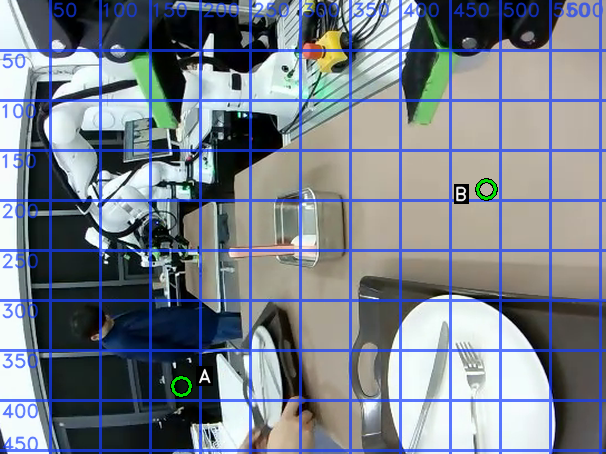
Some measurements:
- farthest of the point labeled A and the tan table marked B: the point labeled A
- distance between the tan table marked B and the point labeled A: 4.80 m
